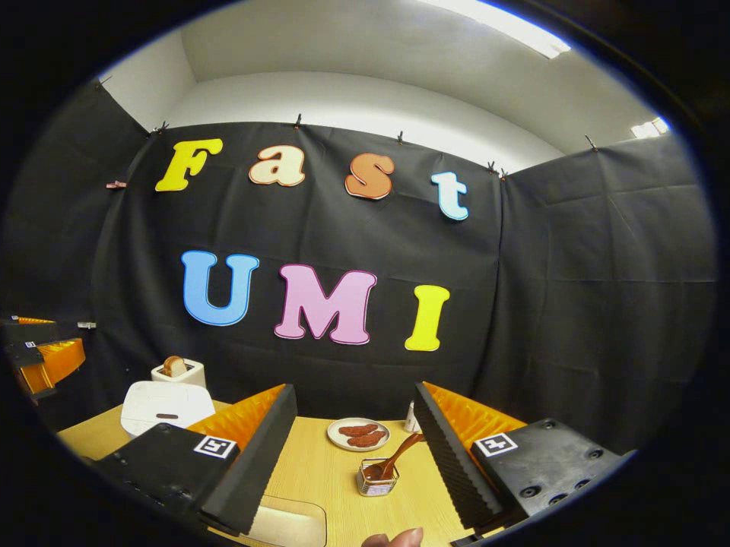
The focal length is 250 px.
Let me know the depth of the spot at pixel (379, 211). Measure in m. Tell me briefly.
Depth: 0.992 meters.

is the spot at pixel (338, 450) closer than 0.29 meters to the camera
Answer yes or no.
no

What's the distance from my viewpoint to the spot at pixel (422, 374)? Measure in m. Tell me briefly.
Looks like 0.920 meters.

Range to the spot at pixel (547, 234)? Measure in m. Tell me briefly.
0.892 meters from the camera.

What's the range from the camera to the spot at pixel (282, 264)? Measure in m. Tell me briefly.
Looks like 0.868 meters.

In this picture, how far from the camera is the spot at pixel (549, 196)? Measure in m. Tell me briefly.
About 0.923 meters.

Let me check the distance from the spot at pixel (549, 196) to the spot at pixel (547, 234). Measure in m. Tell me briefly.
roughly 0.259 meters

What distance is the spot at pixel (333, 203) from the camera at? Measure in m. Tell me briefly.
The camera is 0.940 meters from the spot at pixel (333, 203).

